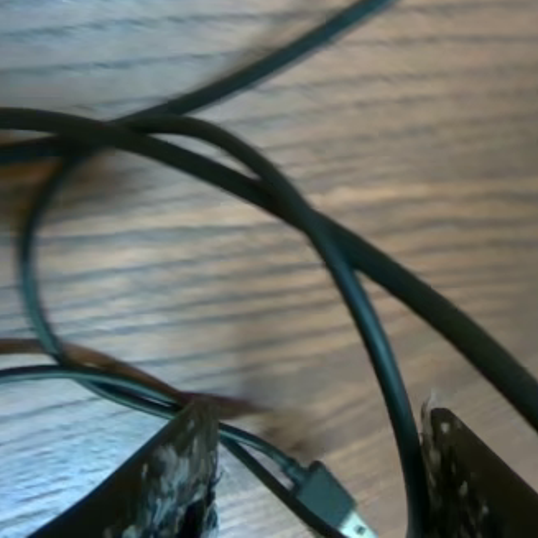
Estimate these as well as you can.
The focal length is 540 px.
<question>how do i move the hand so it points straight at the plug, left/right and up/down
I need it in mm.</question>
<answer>2 left / 76 down</answer>
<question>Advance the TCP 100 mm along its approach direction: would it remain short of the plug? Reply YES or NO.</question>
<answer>NO.</answer>
